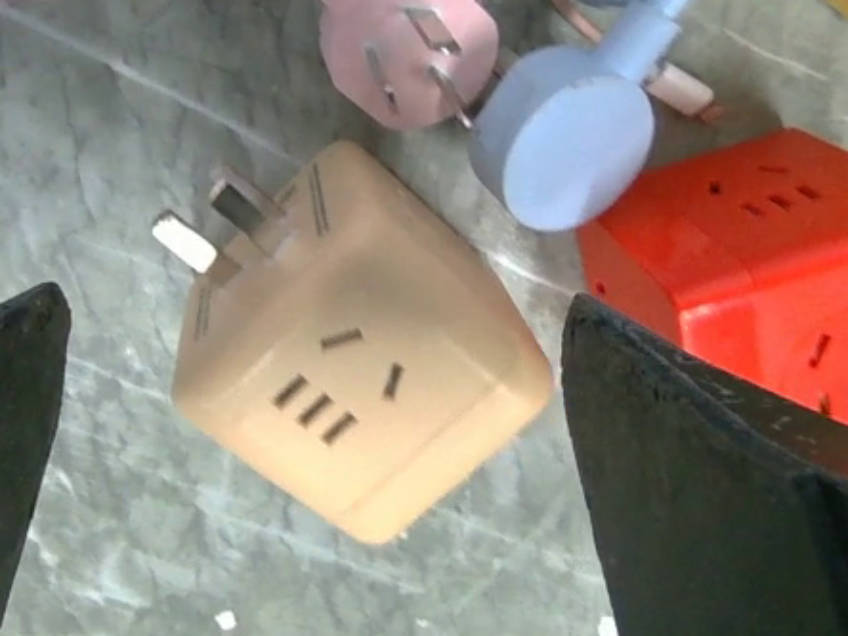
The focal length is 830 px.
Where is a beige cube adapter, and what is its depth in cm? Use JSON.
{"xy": [365, 377], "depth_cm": 15.5}
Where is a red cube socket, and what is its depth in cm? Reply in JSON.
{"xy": [782, 256], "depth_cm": 15.6}
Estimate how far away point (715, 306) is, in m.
0.155
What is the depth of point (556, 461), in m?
0.240
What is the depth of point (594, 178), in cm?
17.2
